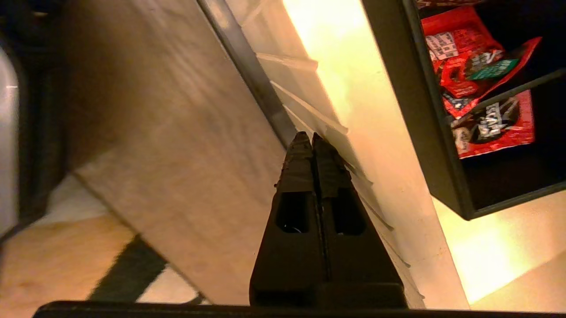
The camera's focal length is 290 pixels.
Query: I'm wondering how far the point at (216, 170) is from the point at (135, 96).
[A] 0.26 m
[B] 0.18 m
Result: B
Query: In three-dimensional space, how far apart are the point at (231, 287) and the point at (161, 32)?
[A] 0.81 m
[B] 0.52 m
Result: B
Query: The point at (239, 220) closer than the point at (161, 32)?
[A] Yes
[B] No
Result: B
